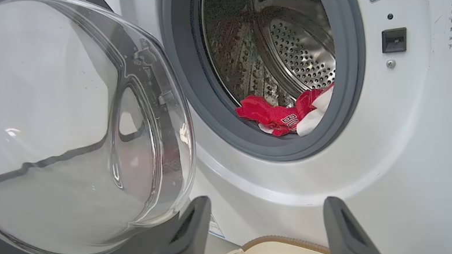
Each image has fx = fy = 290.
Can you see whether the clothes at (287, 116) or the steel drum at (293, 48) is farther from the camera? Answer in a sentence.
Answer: The steel drum is farther.
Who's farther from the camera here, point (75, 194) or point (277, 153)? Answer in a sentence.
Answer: That would be point (277, 153).
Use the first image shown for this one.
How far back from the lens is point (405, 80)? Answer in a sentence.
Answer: I'd estimate 26.8 cm.
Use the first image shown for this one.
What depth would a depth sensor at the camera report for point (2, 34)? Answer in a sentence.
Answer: I'd estimate 23.8 cm.
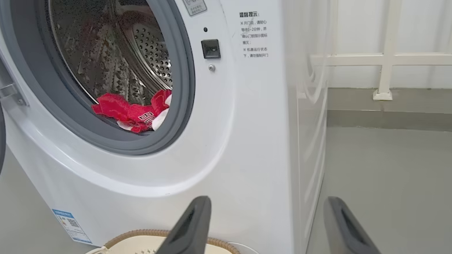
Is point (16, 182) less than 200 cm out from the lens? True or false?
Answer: True.
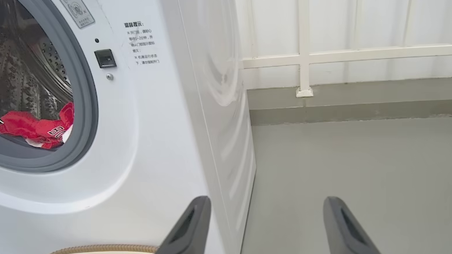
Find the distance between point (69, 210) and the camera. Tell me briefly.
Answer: Around 50.0 cm.
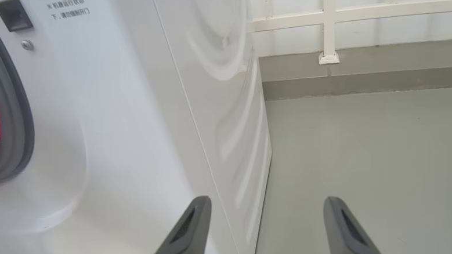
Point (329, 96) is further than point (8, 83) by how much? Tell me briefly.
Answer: 62.5 cm farther.
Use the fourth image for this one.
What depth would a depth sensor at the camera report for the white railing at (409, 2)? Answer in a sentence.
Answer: The camera is 83.7 cm from the white railing at (409, 2).
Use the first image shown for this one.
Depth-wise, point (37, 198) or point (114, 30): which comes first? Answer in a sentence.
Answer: Point (37, 198) is nearer the lens.
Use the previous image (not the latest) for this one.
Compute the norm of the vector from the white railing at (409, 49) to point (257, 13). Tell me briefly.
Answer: Looks like 57.6 cm.
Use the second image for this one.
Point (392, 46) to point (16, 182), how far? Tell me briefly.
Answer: 140.7 cm or so.
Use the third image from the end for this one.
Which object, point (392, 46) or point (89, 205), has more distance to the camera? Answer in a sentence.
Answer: Point (392, 46) is the more distant one.
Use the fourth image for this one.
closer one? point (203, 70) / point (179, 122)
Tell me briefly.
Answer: point (179, 122)
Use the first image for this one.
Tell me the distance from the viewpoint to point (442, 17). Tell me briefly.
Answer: Roughly 21.5 cm.
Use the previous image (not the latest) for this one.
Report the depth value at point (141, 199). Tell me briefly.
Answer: Roughly 45.2 cm.
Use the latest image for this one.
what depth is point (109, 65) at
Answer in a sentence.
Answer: Point (109, 65) sits about 20.9 cm away.
